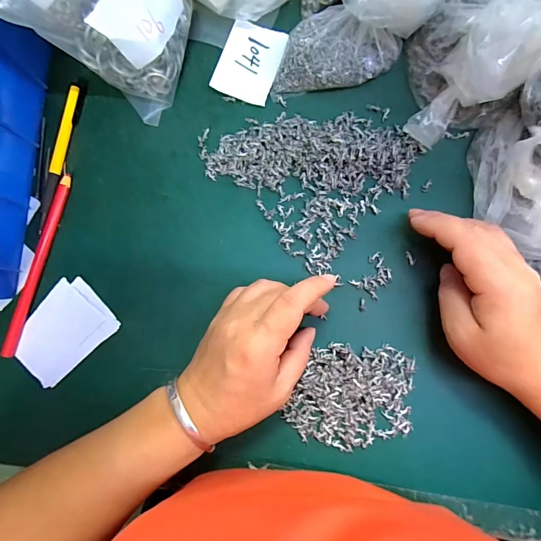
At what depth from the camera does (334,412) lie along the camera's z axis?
28.2 centimetres

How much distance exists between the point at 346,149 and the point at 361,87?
0.221 ft

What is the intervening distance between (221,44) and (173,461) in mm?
331

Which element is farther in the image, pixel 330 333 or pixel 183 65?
pixel 183 65

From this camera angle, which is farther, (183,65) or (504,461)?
(183,65)

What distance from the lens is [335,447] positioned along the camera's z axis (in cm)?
28.1

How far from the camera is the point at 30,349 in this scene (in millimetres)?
305

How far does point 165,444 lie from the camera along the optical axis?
23.2 centimetres

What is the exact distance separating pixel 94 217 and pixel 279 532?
26.9 cm

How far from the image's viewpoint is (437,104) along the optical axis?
11.07 inches

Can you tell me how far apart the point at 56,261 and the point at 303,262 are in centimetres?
20.9

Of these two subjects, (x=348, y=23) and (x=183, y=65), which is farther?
(x=183, y=65)

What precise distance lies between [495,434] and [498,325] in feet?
0.37

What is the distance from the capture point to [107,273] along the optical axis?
30.9 cm

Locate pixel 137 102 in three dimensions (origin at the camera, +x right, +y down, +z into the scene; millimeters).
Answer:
(-118, -149, 325)

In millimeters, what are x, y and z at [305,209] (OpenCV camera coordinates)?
(29, -50, 305)

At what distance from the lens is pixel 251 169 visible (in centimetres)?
30.9

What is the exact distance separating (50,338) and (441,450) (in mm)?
324

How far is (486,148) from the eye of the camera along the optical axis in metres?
0.29

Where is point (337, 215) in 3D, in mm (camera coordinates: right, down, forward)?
(56, -46, 304)

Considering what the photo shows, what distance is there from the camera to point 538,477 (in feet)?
0.90
